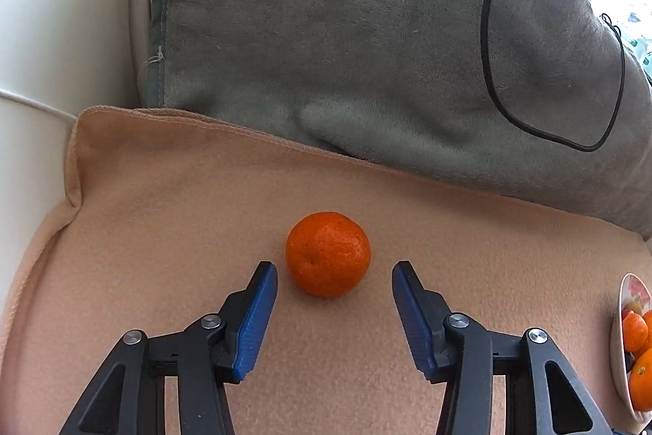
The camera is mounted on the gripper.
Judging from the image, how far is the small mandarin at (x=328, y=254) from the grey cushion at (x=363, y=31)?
12.1 cm

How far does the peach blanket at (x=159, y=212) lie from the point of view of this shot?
13.7 cm

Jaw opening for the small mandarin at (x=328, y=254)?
4.0 cm

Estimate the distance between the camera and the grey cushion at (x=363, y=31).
13.7 cm

